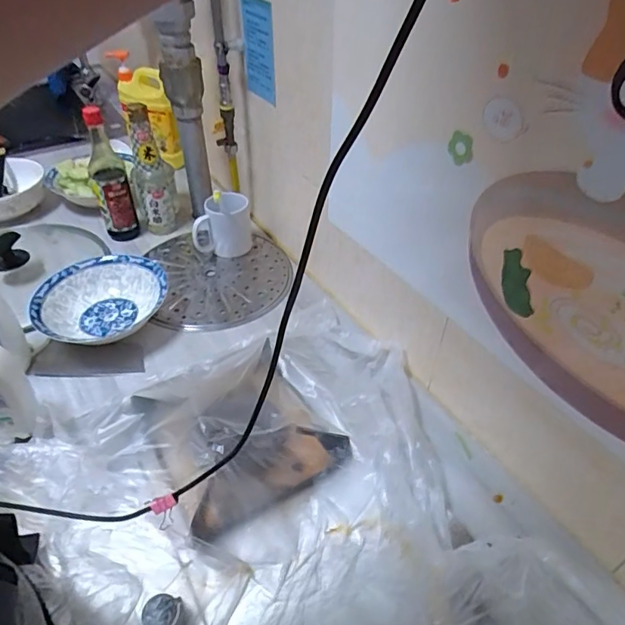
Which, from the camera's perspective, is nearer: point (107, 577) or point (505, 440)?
point (107, 577)

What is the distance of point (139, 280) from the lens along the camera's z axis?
0.862 m

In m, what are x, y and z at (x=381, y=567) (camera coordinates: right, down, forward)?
(0.074, 0.276, 0.535)

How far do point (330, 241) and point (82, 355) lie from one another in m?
0.437

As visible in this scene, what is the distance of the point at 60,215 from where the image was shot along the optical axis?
1036 millimetres

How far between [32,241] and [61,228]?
5.9cm

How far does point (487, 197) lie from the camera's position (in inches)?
20.92

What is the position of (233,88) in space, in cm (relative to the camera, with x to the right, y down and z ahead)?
(-14.3, -40.3, 89.7)

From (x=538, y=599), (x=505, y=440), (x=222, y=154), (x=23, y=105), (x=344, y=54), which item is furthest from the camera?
(x=23, y=105)

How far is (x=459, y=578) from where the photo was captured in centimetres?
46.2

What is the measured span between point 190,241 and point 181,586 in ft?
2.115

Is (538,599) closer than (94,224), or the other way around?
(538,599)

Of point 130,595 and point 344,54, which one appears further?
point 344,54

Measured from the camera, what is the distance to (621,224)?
0.407 metres

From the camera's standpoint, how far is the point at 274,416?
2.095 feet

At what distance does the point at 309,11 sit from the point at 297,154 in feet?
0.721

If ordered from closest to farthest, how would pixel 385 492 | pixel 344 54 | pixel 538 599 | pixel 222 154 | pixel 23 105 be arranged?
pixel 538 599 < pixel 385 492 < pixel 344 54 < pixel 222 154 < pixel 23 105

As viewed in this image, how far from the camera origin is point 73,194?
1.058 meters

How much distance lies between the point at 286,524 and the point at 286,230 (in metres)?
0.664

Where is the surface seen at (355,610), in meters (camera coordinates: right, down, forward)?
(0.044, 0.302, 0.501)

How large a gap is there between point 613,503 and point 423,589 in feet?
0.815

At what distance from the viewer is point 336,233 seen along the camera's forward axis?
0.794 meters

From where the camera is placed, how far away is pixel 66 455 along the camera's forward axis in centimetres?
59.5
